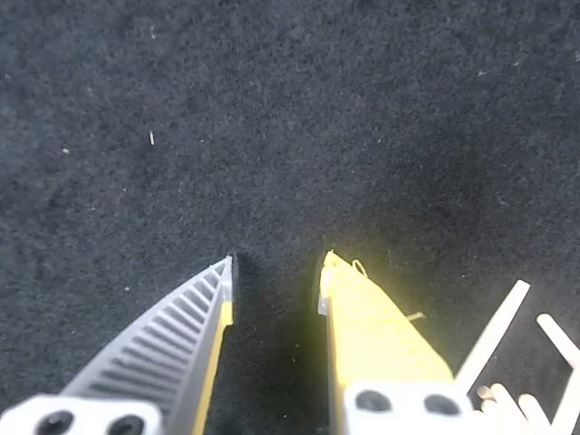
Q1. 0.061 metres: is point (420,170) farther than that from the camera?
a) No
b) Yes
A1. b)

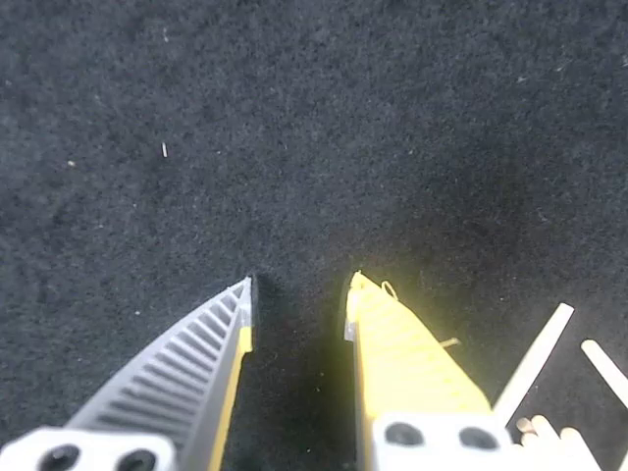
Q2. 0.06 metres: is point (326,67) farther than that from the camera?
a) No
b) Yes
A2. b)

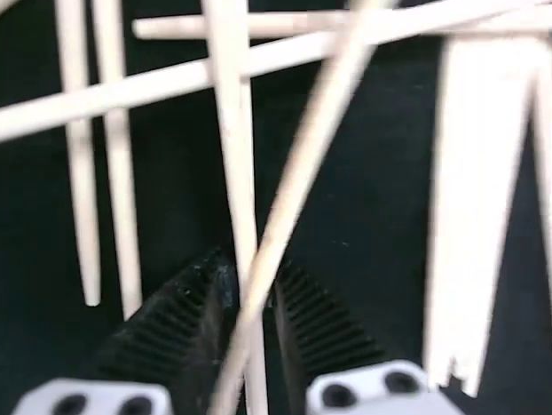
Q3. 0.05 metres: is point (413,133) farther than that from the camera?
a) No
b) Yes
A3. b)

